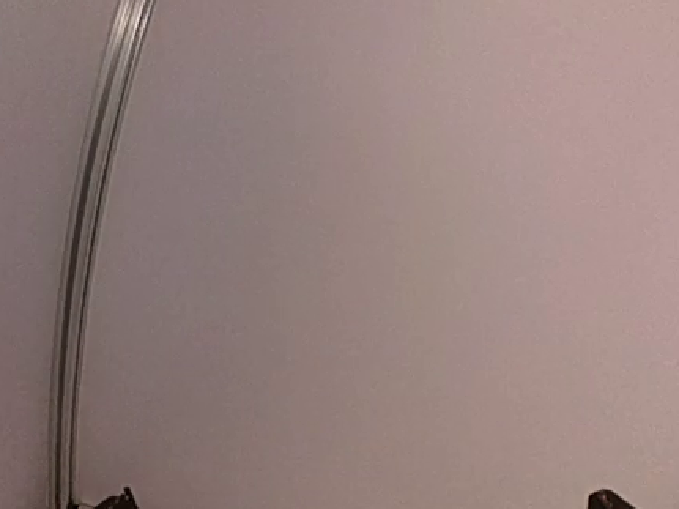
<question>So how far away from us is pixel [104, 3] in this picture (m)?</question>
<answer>roughly 0.472 meters</answer>
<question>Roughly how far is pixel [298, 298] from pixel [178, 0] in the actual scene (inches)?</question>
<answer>roughly 14.5 inches</answer>
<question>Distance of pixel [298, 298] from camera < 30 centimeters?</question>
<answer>no</answer>
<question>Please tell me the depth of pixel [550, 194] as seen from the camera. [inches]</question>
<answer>roughly 23.0 inches</answer>
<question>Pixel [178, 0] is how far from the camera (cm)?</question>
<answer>roughly 53.3 centimeters</answer>
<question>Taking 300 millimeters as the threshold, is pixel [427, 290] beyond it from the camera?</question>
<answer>yes</answer>
